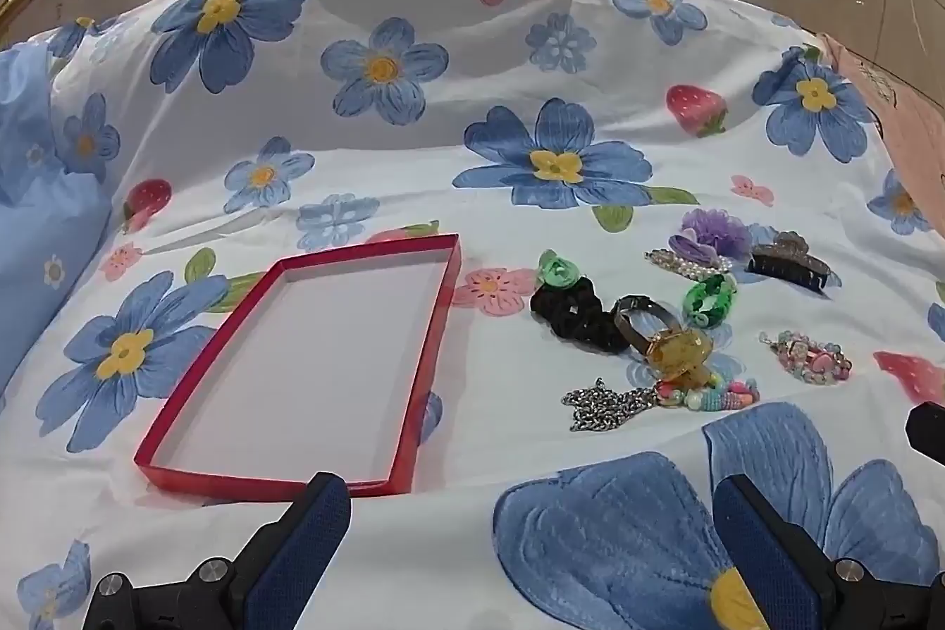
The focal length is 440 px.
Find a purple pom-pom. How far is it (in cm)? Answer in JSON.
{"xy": [714, 229], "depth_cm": 43.3}
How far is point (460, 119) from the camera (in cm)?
56.2
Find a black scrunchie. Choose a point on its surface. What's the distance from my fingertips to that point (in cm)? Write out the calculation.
Where the fingertips would meet: pixel (530, 467), depth ~ 13.1 cm
Black scrunchie: pixel (576, 316), depth ~ 33.0 cm
Forward = object depth - fingertip depth = 33.0 - 13.1 = 19.9 cm
Right of the fingertips ~ 3.5 cm
Down from the fingertips ~ -6.3 cm
Total distance = sqrt(forward**2 + right**2 + down**2) = sqrt(19.9**2 + 3.5**2 + (-6.3)**2) = 21.2 cm
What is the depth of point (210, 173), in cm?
49.1
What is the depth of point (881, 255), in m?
0.495
